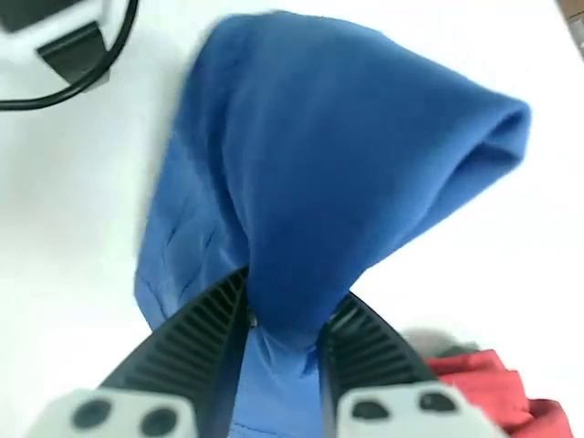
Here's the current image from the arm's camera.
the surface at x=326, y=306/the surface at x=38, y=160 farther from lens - The surface at x=38, y=160.
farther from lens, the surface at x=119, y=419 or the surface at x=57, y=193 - The surface at x=57, y=193.
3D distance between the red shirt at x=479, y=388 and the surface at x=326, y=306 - 201 millimeters.
